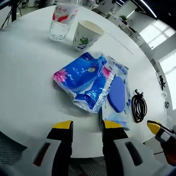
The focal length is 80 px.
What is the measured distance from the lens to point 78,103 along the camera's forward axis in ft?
0.43

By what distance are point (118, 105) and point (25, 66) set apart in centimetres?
24.6

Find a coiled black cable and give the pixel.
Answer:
[138, 107]

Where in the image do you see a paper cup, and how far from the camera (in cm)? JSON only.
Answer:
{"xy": [86, 34], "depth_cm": 14.4}

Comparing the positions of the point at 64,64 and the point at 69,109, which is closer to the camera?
the point at 69,109

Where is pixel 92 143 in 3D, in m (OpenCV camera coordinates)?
(0.009, 0.120, 0.136)

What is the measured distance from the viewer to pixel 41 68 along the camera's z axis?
0.14m

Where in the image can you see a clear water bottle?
[63,20]

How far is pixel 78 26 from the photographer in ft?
0.46

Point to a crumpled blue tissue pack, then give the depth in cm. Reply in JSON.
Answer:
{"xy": [83, 80], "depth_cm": 15.7}

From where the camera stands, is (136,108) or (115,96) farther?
(136,108)

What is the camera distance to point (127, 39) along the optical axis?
61.3cm

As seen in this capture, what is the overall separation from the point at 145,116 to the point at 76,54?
1.310ft

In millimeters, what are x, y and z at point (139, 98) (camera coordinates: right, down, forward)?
(213, 44, 267)

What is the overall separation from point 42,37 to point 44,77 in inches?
5.46

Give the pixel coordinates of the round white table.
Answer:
[15, 73]

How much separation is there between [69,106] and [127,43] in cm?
68.2

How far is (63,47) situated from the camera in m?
0.19

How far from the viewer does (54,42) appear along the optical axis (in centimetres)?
17.8

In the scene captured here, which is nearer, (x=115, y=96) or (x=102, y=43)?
(x=115, y=96)

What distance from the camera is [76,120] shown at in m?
0.14

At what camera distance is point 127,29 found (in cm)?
224.3
